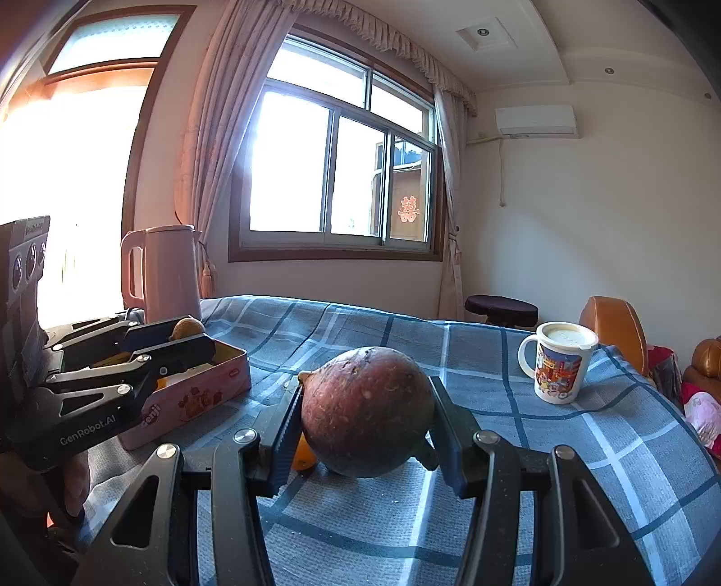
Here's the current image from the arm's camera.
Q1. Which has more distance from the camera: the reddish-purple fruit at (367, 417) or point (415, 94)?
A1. point (415, 94)

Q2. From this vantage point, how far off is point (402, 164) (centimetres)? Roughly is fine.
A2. around 204 cm

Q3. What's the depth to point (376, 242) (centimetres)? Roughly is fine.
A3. around 198 cm

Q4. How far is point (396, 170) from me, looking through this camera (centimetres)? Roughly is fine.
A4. around 200 cm

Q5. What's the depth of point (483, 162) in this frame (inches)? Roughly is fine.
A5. around 88 in

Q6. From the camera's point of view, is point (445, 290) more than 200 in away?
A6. no

